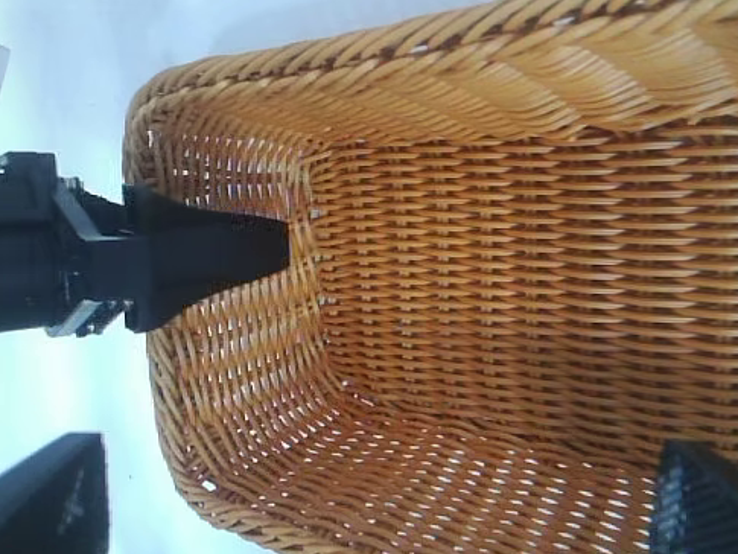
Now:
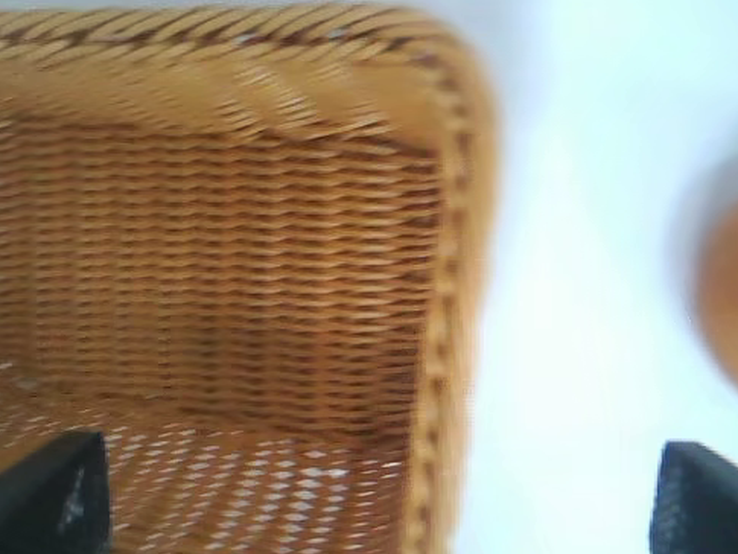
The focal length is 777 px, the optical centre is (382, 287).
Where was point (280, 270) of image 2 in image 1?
[622, 282]
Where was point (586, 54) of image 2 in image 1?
out of view
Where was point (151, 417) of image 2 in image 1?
[490, 442]
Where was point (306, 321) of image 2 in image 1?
[661, 341]
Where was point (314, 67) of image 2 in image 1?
[655, 39]
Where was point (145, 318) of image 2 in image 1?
[473, 339]
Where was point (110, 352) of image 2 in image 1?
[440, 373]
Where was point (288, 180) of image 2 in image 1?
[622, 179]
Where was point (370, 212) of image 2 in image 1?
[734, 207]
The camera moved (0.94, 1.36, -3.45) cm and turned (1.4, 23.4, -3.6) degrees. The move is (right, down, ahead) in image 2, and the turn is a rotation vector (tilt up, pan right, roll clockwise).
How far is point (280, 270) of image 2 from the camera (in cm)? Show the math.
Match in image 1: (622, 282)
Lens distortion: small
Corrected for the turn = (622, 282) rotated by (-1.4, -23.4, 3.6) degrees = (297, 306)
Disparity in y = 306 - 270 = 36 px
Pixels from centre = 306 - 287 = 19 px
Depth = (focal length * move down - pixels from centre * move ahead) / disparity = (777 * 1.36 - 19 * (-3.45)) / 36 = (1056.72 - (-65.55)) / 36 = 1122.27 / 36 = 31.2 cm
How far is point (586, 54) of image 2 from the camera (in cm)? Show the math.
Match in image 1: out of view, so can't triangulate
Estimated depth ~ 27.4 cm
